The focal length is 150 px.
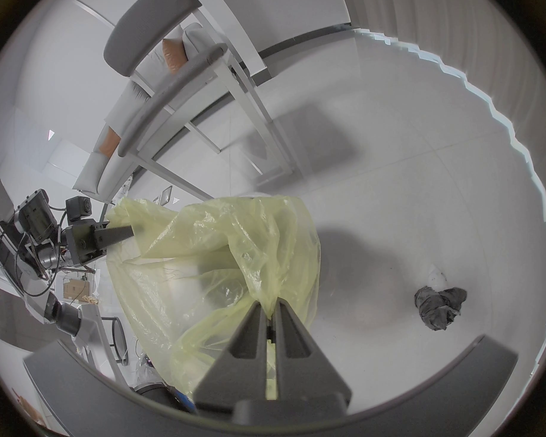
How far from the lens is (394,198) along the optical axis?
0.373 m

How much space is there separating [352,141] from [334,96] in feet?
1.059

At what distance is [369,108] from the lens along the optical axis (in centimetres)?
49.4

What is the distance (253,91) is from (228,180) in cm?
41.5

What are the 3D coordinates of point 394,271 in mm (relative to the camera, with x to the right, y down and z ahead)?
(315, 135, 323)

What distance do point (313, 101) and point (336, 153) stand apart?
14.47 inches

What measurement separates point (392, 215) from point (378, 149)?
235mm

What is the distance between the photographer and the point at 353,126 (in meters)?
0.501

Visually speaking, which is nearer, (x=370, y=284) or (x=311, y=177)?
(x=370, y=284)

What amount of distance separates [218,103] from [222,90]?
1.185 metres

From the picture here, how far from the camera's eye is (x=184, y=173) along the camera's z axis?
3.005ft

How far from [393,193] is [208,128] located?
3.903 feet

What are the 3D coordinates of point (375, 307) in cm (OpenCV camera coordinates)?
(26.3, 22.5, 31.6)

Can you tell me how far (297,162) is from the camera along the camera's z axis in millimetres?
553

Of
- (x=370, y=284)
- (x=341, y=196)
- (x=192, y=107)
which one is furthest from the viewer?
(x=341, y=196)

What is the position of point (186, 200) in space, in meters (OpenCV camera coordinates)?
(-0.494, -0.106, 0.800)

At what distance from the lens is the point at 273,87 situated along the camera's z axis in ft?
2.724

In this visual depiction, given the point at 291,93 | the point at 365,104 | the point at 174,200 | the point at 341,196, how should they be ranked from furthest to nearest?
the point at 174,200, the point at 291,93, the point at 365,104, the point at 341,196

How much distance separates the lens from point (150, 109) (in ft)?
0.728

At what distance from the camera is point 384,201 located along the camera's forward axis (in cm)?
38.5

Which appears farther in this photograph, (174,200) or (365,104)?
(174,200)

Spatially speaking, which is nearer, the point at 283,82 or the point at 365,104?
the point at 365,104
